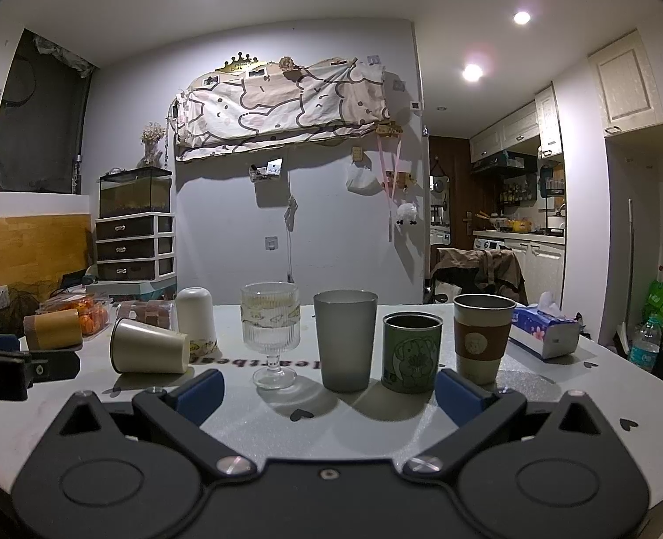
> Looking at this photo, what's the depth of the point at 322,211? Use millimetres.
1345
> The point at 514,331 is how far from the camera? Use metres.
0.483
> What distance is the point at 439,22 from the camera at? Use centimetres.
119.0
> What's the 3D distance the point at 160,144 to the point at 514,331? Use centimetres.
152.7
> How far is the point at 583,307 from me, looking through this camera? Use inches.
56.9
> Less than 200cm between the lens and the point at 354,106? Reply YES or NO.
YES
